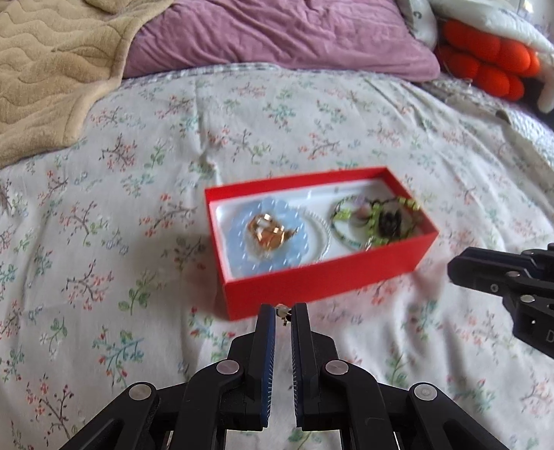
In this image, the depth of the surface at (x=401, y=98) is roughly 17.9 in.
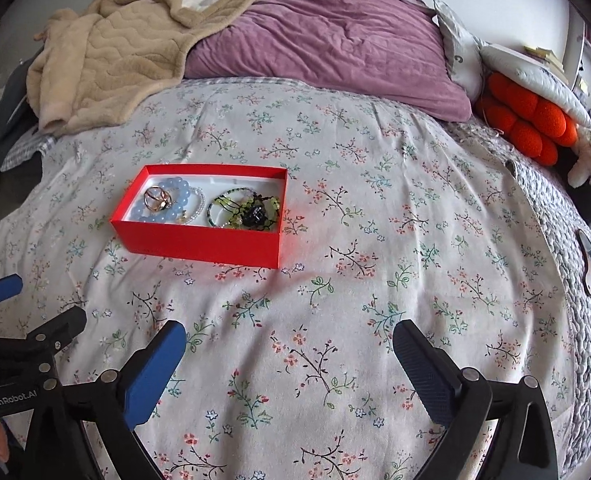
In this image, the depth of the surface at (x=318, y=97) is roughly 17.3 in.
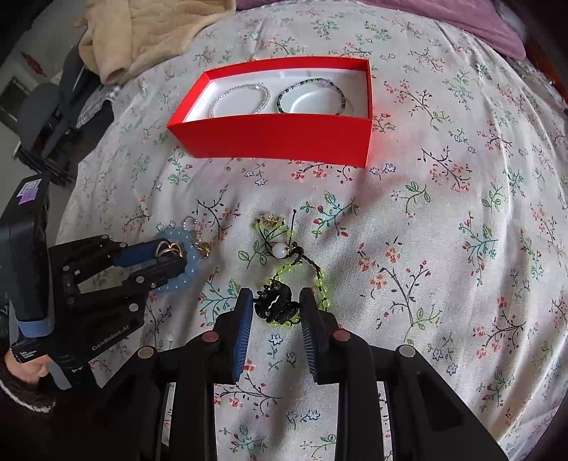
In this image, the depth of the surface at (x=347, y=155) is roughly 6.3 in.
